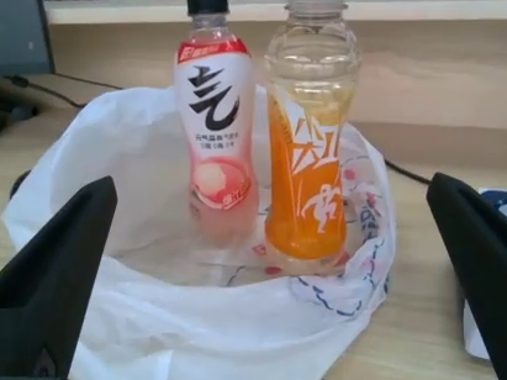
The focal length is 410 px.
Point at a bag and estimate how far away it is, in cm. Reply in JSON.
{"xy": [212, 332], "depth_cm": 24.8}
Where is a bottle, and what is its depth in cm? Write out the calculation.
Location: (212, 77)
Endpoints: (180, 115), (253, 112)
Span in the image = sqrt((253 - 180)^2 + (115 - 112)^2) = 73 px
Physical span ≈ 5.7 cm
Depth = focal length * physical span / span in the image = 410 * 5.7 / 73 = 32.0 cm
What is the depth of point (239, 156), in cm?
33.8
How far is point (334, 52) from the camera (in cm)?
25.4
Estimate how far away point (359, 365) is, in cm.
26.3
